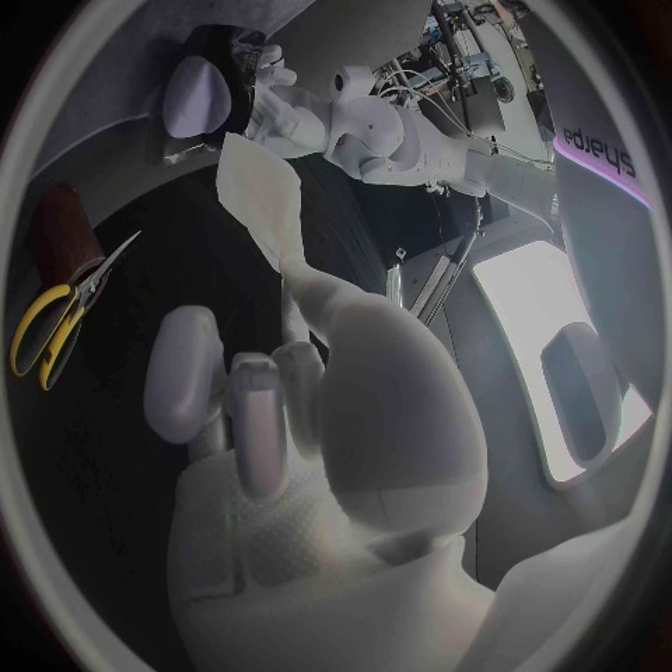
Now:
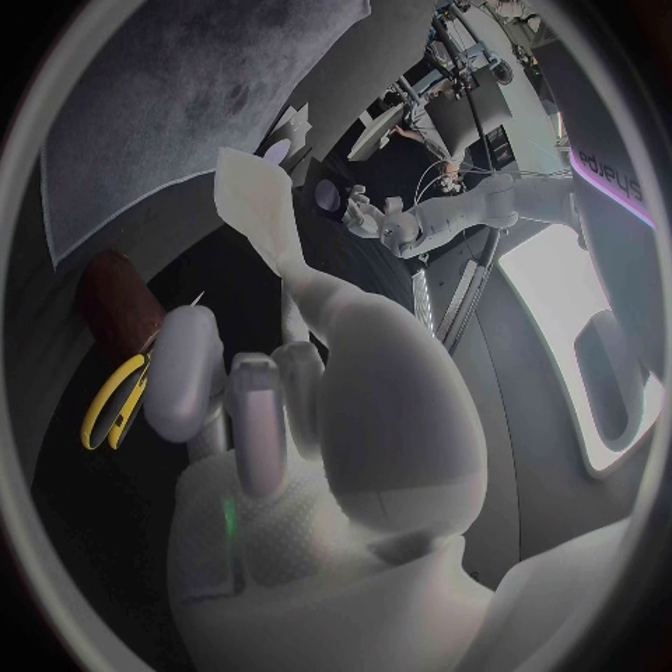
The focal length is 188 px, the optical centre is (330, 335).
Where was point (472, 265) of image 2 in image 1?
[445, 260]
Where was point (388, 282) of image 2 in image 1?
[361, 271]
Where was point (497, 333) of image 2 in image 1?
[466, 337]
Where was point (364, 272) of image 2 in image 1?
[338, 257]
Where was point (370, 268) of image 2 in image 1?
[344, 254]
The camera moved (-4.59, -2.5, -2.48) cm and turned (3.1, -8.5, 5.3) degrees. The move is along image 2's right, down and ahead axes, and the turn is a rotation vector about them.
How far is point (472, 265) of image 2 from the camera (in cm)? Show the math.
Match in image 1: (445, 260)
Lens distortion: too large to triangulate
Depth by eye ≈ 63.5 cm
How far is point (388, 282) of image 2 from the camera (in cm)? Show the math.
Match in image 1: (361, 271)
Lens distortion: too large to triangulate
Depth by eye ≈ 191.9 cm
